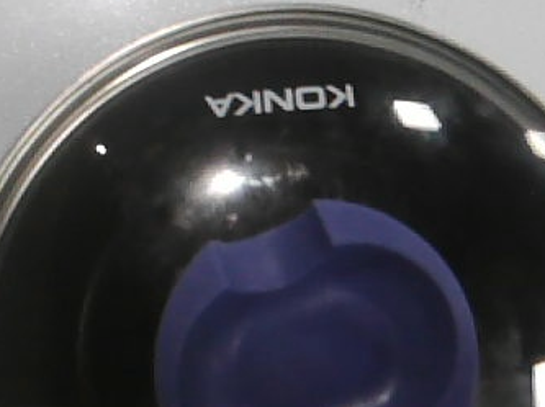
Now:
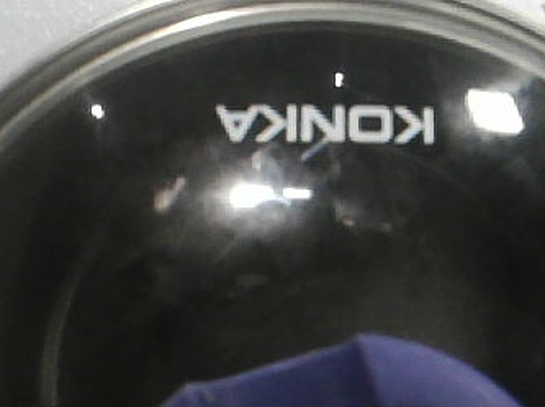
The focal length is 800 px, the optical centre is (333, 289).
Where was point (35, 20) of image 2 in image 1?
[52, 84]
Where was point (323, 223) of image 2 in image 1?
[288, 191]
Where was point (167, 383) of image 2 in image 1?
hidden
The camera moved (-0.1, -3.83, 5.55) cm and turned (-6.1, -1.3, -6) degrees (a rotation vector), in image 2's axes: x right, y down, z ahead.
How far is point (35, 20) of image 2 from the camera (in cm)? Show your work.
In image 1: (52, 84)
Lens distortion: small
Corrected for the turn = (52, 84) rotated by (6.1, 1.3, 6) degrees = (91, -36)
Shift in x = 91 - 35 = 56 px
Pixels from centre = 91 - 333 = -242 px
Depth = (focal length * move right - pixels from centre * move ahead) / shift = (800 * (-0.1) - (-242) * 5.55) / 56 = (-80 - (-1343.1)) / 56 = 1263.1 / 56 = 22.6 cm
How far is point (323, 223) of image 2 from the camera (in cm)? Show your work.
In image 1: (288, 191)
Lens distortion: small
Corrected for the turn = (288, 191) rotated by (6.1, 1.3, 6) degrees = (321, 100)
Shift in y = 100 - 223 = -123 px
Pixels from centre = 100 - 289 = -189 px
Depth = (focal length * move down - pixels from centre * move ahead) / shift = (800 * (-3.83) - (-189) * 5.55) / (-123) = (-3064 - (-1048.95)) / (-123) = -2015.05 / (-123) = 16.4 cm
